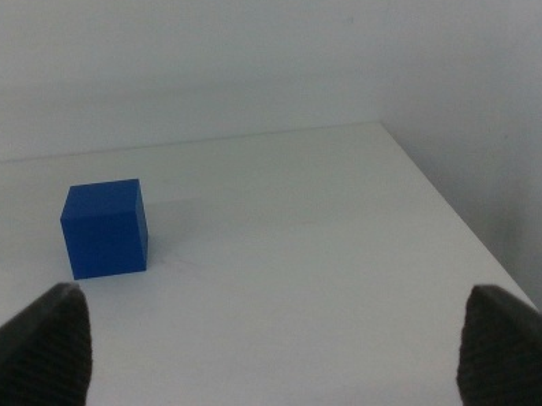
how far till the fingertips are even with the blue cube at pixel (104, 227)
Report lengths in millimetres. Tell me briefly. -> About 289 mm.
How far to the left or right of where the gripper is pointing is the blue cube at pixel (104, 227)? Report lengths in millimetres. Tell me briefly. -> Just about 104 mm to the left.
